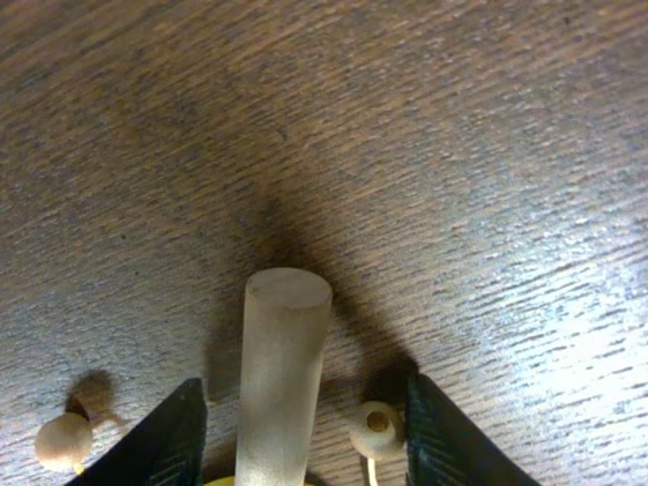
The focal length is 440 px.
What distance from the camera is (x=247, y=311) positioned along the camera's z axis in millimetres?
77

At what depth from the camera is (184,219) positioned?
85 mm

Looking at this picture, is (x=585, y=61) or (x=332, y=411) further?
(x=332, y=411)

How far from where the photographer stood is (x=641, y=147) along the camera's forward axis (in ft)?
0.27

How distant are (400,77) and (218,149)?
0.04 metres

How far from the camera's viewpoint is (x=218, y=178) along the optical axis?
0.271 feet

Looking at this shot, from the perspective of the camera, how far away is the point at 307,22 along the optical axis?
75 millimetres

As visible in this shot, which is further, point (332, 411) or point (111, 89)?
point (332, 411)

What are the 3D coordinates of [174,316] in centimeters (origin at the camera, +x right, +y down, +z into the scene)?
(-3.2, 1.6, 9.2)

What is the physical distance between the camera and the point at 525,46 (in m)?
0.08

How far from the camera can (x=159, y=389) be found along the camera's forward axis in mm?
98

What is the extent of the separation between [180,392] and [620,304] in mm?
89

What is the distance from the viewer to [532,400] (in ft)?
0.33

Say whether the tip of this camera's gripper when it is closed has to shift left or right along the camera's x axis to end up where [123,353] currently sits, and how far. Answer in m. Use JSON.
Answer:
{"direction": "left", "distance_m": 0.038}

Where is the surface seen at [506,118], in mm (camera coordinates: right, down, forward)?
(32, -22, 80)

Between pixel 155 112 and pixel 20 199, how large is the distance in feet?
0.11

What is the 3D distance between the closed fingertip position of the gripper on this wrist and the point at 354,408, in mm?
15

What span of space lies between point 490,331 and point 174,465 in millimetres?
66

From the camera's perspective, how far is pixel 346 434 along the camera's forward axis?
0.10 meters

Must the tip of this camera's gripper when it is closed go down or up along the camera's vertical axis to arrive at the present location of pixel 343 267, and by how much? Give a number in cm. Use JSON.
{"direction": "up", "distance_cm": 2.9}

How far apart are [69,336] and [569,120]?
0.11 meters

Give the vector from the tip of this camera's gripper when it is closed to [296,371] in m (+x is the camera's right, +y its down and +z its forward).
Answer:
(0.002, -0.012, -0.018)

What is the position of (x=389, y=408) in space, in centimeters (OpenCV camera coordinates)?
(1.4, 3.6, 9.6)

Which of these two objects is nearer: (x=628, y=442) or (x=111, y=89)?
(x=111, y=89)
